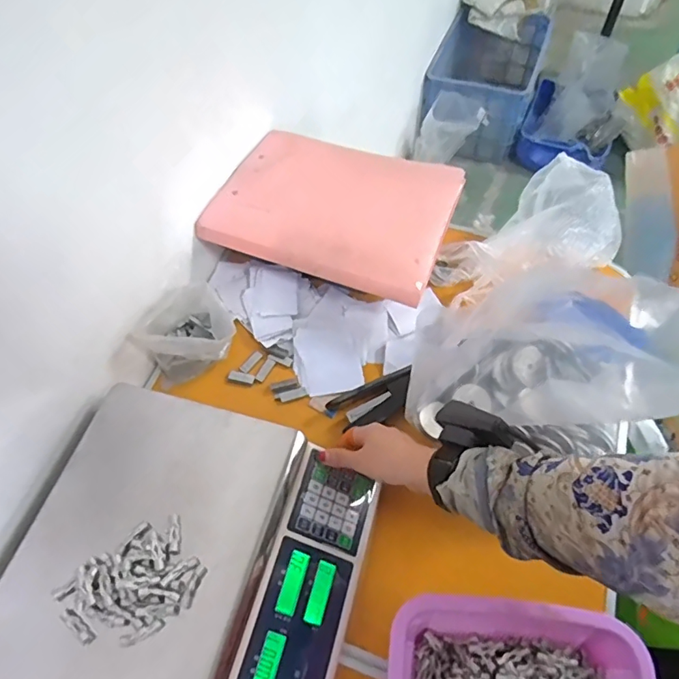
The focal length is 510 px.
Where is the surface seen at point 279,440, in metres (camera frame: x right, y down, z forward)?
(-0.063, 0.106, 0.529)

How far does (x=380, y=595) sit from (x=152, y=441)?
0.293 meters

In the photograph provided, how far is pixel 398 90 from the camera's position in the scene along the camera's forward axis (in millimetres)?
1794

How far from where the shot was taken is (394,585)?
1.806 feet

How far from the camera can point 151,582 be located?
0.444m

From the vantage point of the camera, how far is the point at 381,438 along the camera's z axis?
1.684 ft

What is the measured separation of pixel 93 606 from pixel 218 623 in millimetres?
108

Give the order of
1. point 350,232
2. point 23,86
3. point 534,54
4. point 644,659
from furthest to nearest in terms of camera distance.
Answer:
1. point 534,54
2. point 23,86
3. point 350,232
4. point 644,659

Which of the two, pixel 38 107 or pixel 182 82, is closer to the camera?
pixel 38 107

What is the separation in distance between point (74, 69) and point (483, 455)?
4.917ft

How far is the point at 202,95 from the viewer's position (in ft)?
5.106

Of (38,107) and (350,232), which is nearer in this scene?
(350,232)

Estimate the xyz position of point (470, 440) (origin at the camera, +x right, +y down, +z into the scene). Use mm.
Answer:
(115, 89, 443)

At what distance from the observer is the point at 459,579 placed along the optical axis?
561mm

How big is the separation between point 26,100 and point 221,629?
1.407m

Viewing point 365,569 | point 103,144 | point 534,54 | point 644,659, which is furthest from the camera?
point 534,54

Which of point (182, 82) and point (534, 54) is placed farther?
point (534, 54)

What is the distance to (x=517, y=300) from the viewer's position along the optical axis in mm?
687

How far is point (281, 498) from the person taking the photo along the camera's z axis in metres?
0.509

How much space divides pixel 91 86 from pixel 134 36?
196 millimetres

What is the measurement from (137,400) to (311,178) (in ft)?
1.325

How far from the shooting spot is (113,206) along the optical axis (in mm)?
1492

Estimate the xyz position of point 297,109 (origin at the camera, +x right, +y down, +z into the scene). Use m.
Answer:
(-0.141, -0.772, 1.701)
